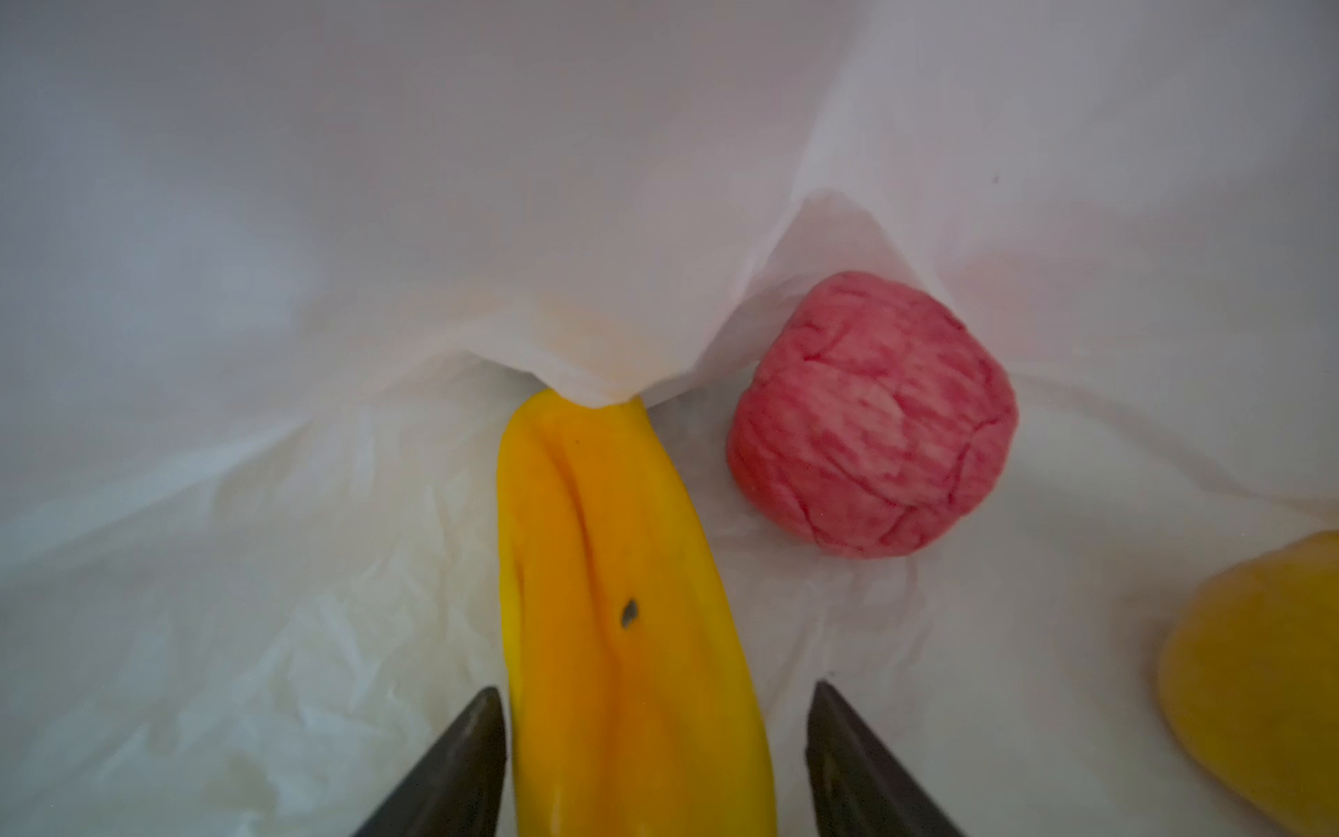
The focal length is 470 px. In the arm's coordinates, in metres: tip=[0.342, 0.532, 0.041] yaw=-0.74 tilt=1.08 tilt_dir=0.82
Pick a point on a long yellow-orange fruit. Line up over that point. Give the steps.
Long yellow-orange fruit: pixel (616, 579)
Where the gripper would land: (660, 705)
Gap right in the image ≈ -0.010 m
Gap up in the image ≈ 0.021 m
Image right, in the arm's axes = (cos(yaw), sin(yaw)) = (cos(-0.74), sin(-0.74)) = (0.738, -0.674)
Image up, in the arm's axes = (-sin(yaw), cos(yaw)) = (0.674, 0.738)
Move = gap right * image right + gap up * image up = -0.010 * (0.738, -0.674) + 0.021 * (0.674, 0.738) = (0.007, 0.022) m
Target = tip + move = (0.342, 0.532) + (0.007, 0.022) = (0.349, 0.554) m
Distance to move = sqrt(0.007^2 + 0.022^2) = 0.023 m
Lined up already (within 0.02 m)? 0.023 >= 0.02, so no
